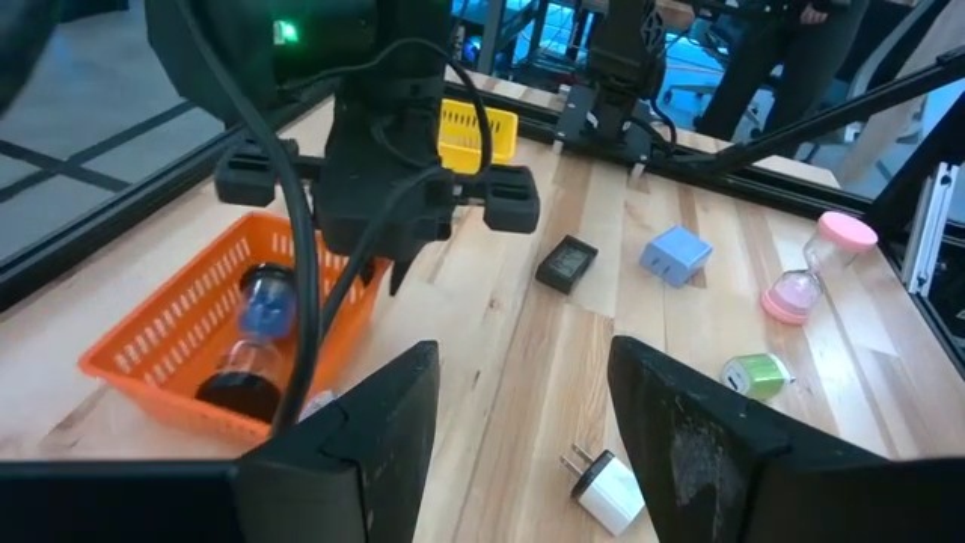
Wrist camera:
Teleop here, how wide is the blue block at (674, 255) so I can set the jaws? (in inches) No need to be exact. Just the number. 2
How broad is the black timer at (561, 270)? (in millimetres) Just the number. 35
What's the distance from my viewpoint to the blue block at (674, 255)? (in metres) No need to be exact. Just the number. 0.45
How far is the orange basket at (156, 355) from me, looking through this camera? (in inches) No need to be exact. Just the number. 11
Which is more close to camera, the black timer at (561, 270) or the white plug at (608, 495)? white plug
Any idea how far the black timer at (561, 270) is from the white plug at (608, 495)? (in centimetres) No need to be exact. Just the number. 21
